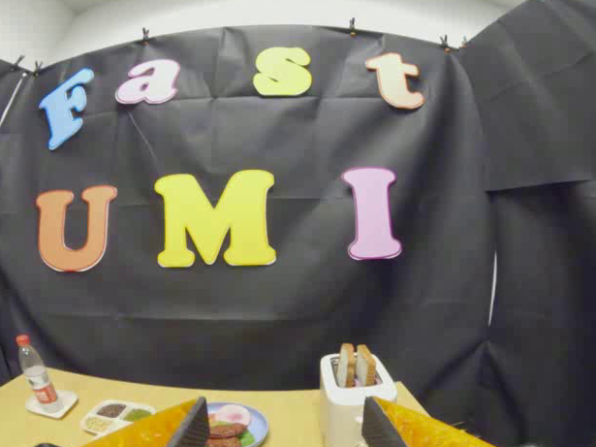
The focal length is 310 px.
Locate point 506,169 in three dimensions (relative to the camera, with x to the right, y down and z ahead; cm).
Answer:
(60.7, -20.7, 75.8)

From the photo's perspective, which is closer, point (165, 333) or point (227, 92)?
point (165, 333)

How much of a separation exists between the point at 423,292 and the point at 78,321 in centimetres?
103.9

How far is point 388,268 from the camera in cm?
84.9

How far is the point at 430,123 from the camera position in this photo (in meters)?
0.87

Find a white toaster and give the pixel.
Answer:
[352,408]

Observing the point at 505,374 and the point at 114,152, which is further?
the point at 114,152

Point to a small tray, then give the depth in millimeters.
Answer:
[116, 414], 463 millimeters

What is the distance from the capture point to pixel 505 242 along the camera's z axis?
766mm

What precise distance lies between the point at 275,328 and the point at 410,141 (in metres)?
0.74

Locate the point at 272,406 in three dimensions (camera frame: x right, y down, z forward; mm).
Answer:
(-59, 478, 598)

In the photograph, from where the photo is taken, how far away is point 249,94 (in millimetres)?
904

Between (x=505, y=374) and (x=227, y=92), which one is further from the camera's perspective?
(x=227, y=92)

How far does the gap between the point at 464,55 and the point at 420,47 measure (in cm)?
17.4

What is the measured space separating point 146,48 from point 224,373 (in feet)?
4.32

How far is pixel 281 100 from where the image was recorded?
0.90 m

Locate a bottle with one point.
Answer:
(36, 375)

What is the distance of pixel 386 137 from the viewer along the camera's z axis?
894mm

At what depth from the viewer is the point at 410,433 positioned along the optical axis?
8.8 centimetres

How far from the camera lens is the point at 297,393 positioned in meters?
0.67
